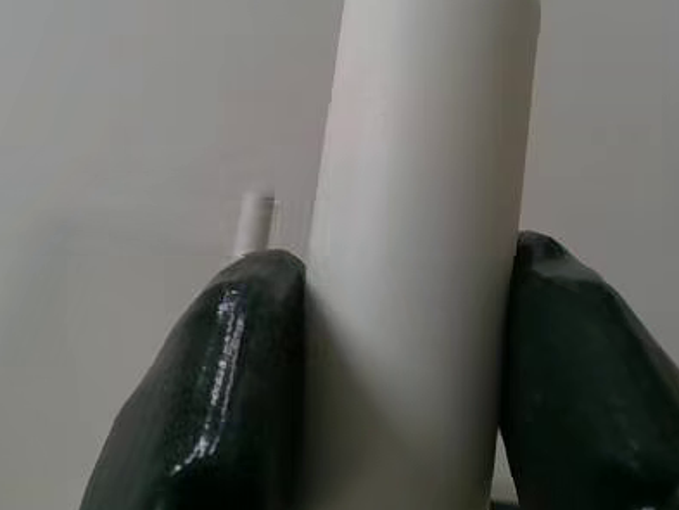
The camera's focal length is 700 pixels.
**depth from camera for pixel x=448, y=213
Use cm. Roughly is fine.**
8 centimeters

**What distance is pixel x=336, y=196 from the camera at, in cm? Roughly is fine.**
9 centimeters

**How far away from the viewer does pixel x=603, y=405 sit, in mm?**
65 millimeters

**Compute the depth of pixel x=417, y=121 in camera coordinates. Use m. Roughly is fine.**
0.08 meters

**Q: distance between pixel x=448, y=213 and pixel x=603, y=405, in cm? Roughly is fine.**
3 centimeters

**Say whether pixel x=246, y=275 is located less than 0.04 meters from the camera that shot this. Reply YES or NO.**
NO

